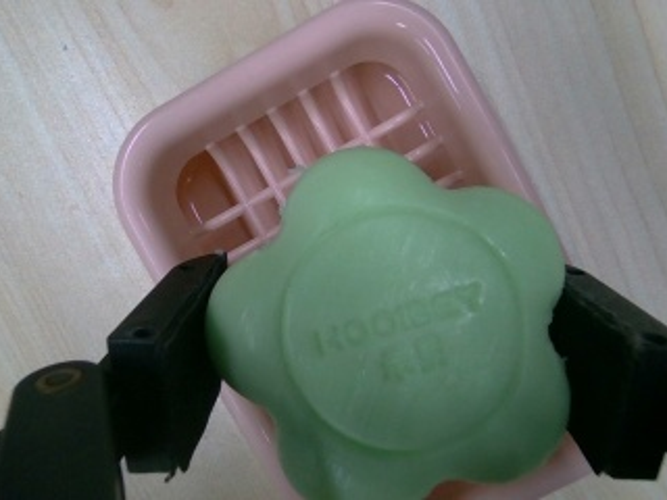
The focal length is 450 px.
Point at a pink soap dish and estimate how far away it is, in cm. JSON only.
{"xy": [401, 86], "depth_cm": 10.8}
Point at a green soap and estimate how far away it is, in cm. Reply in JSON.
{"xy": [380, 317], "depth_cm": 6.7}
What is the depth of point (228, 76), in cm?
9.5
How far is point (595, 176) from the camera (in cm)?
12.9
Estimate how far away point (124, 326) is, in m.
0.068
